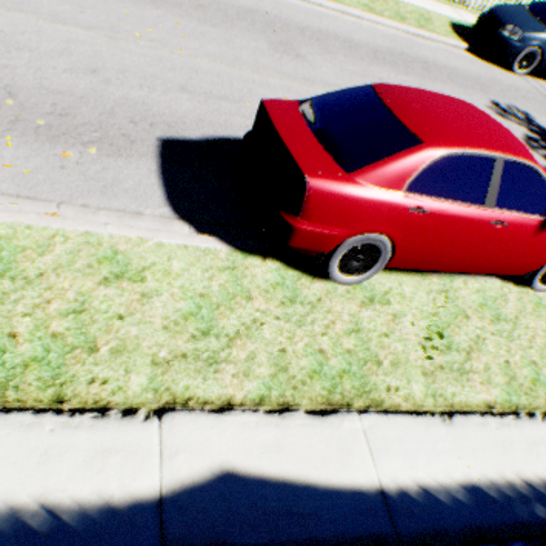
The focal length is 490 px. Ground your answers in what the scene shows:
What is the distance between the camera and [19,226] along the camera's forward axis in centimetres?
456

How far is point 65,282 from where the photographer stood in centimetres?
427

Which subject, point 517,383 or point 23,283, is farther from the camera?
point 517,383

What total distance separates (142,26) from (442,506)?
8367 mm

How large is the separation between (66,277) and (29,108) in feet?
9.36

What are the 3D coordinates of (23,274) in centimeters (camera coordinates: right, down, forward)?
(-214, 3, 419)

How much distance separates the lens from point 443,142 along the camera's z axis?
497 cm

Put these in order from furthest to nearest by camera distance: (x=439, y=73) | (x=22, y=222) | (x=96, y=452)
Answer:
1. (x=439, y=73)
2. (x=22, y=222)
3. (x=96, y=452)

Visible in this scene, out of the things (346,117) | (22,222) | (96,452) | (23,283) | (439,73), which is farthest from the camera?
(439,73)

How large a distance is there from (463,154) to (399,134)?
668 mm

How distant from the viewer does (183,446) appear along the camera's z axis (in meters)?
3.54

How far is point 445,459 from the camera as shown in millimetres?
4232

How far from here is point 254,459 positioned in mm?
3648

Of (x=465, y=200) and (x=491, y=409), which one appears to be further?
(x=465, y=200)

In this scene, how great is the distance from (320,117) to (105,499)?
13.5 ft

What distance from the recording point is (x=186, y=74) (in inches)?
314

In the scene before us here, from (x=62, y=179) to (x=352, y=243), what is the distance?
3.16m

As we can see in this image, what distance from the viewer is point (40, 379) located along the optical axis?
11.7 ft

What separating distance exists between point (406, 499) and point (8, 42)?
7.41 m

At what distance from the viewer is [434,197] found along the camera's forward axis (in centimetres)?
509

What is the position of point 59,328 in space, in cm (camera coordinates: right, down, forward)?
(-174, 47, 392)

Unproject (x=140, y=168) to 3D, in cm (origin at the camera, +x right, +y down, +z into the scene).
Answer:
(-157, -119, 597)

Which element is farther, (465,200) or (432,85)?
(432,85)
